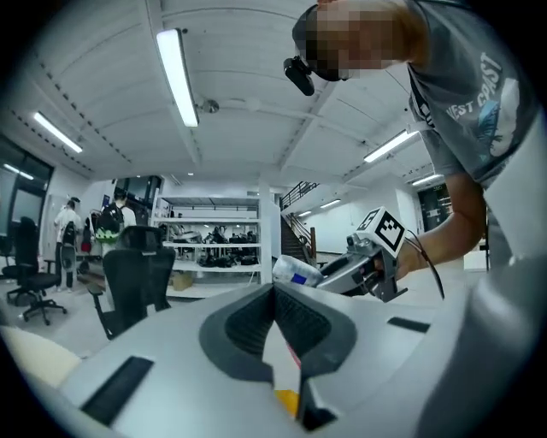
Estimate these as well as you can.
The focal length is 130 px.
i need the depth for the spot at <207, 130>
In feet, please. 5.7 ft
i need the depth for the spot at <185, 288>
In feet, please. 6.0 ft
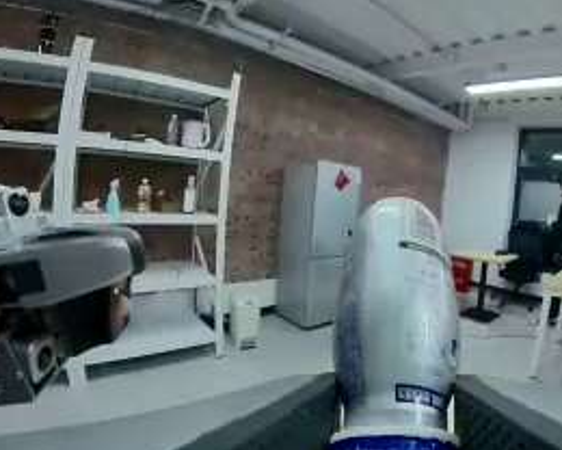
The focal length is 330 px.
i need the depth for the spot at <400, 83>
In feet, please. 12.0 ft
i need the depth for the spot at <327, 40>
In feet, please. 10.1 ft
